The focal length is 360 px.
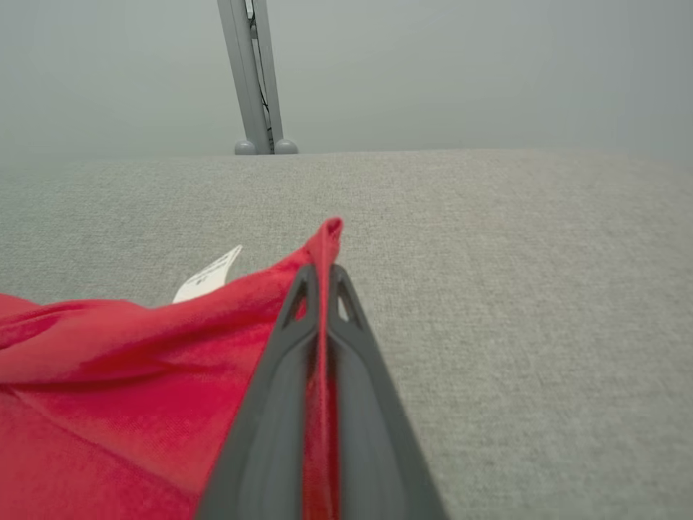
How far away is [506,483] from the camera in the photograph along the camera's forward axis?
117 millimetres

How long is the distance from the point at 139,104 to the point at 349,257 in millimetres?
541

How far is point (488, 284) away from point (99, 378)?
0.173 metres

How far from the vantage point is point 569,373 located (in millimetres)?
146

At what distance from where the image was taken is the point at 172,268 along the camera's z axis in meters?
0.186

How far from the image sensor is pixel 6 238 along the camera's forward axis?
0.209 m

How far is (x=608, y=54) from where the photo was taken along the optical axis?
1.555ft

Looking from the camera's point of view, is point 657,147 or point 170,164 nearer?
point 170,164

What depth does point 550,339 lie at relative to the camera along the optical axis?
157mm

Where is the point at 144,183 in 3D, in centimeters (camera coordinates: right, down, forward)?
(-15.9, -6.0, 26.7)

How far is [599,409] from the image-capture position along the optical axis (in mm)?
135

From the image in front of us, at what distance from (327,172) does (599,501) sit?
0.239 metres

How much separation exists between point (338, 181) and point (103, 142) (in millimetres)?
546

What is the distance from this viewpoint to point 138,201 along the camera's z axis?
24.2 cm

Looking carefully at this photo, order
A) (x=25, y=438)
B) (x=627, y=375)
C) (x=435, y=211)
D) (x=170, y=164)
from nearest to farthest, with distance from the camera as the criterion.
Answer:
(x=25, y=438) < (x=627, y=375) < (x=435, y=211) < (x=170, y=164)

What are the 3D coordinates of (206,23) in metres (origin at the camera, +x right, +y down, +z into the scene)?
(-0.193, -0.326, 0.466)

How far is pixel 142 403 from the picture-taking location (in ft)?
0.390

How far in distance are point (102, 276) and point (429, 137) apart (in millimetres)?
512

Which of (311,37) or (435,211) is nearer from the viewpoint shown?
(435,211)

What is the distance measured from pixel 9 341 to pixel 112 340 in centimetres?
5.2

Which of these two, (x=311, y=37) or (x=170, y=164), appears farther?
(x=311, y=37)

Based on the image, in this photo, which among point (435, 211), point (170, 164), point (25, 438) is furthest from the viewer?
point (170, 164)

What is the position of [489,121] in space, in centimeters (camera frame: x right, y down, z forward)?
(21.8, -21.2, 54.7)
